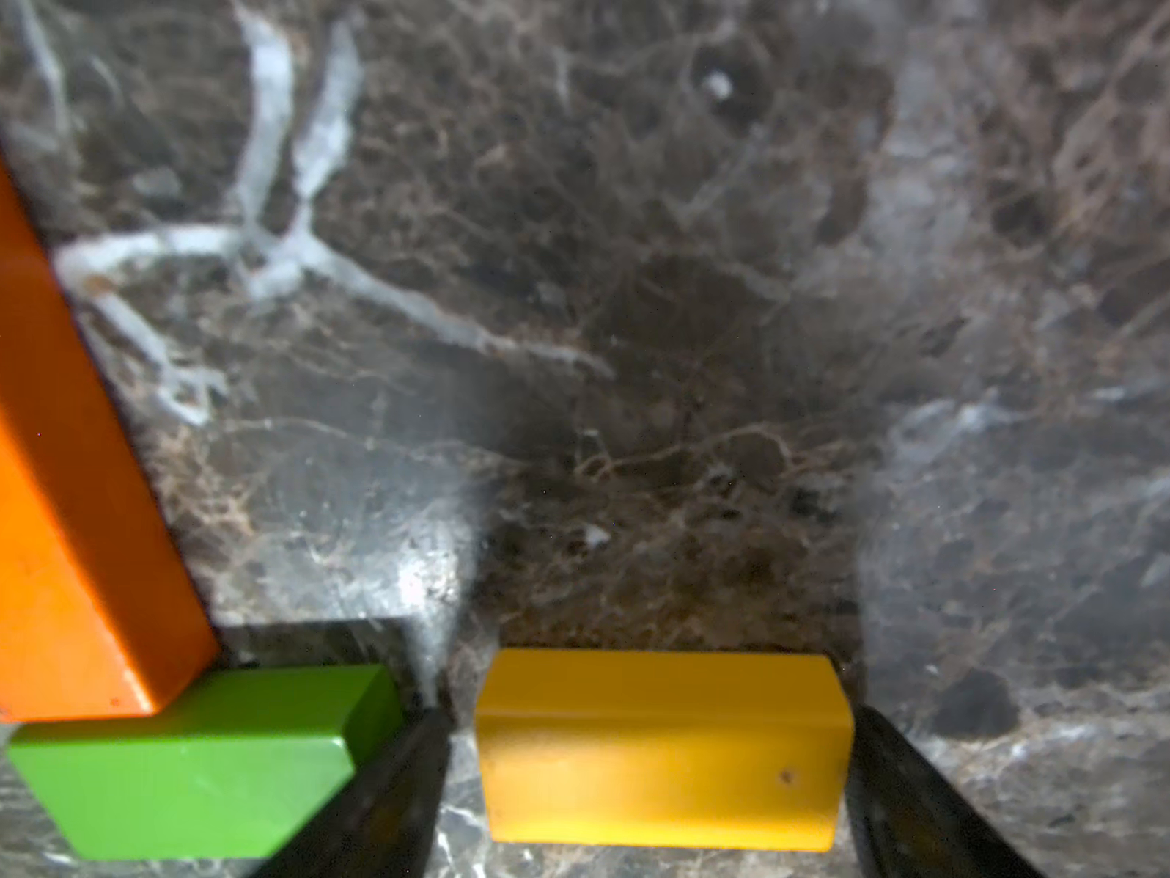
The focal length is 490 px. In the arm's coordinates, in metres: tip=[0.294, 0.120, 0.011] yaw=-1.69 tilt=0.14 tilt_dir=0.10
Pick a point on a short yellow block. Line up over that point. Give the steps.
Short yellow block: at (657, 749)
Going straight down, the gripper lands at: (642, 728)
Offset right in the picture ≈ 0.003 m
Offset up in the picture ≈ 0.010 m (measured parallel to the ground, though from here the point appears below the landing spot)
Picture right, in the arm's axes = (cos(yaw), sin(yaw)) = (cos(-1.69), sin(-1.69)) = (-0.119, -0.993)
Picture up, in the arm's axes = (-sin(yaw), cos(yaw)) = (0.993, -0.119)
Move = offset right * picture right + offset up * picture up = 0.003 * (-0.119, -0.993) + 0.010 * (0.993, -0.119) = (0.010, -0.004) m
New position = tip + move = (0.294, 0.120) + (0.010, -0.004) = (0.304, 0.116) m
Distance to move = sqrt(0.010^2 + (-0.004)^2) = 0.011 m
Lined up already (within 0.02 m)? 0.011 < 0.02, so yes
